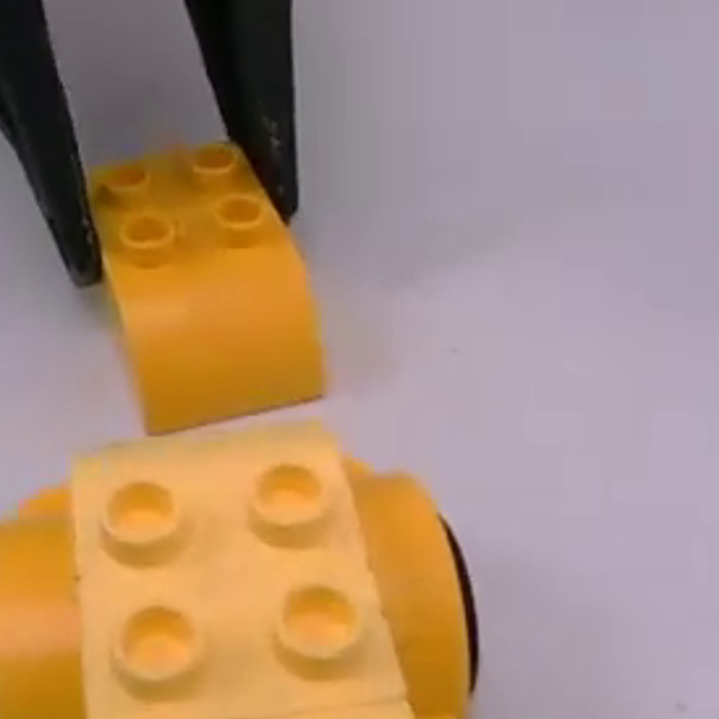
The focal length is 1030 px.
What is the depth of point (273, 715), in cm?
10.1
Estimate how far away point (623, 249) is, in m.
0.207
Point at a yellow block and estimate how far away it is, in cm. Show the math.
Pixel: (207, 275)
Edge pixels: (116, 306), (301, 260)
Size in the image = √((301 - 116)² + (306 - 260)²) = 191 px
Actual size ≈ 3.2 cm
Distance from the camera = focal length × actual size / size in the image = 1030 × 3.2 / 191 = 17.3 cm
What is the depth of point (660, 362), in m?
0.187
